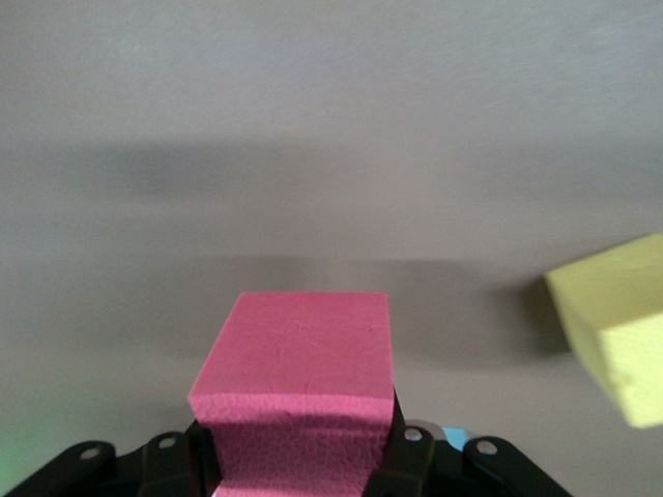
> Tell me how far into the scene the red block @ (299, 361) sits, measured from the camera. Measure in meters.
0.126
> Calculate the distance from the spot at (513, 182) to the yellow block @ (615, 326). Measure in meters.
0.084
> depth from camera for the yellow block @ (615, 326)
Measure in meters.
0.175
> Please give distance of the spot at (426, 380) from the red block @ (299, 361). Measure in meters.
0.164
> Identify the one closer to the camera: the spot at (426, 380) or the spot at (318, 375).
spot at (318, 375)
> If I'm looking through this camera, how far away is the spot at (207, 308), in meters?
0.265
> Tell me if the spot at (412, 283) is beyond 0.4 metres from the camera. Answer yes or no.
No
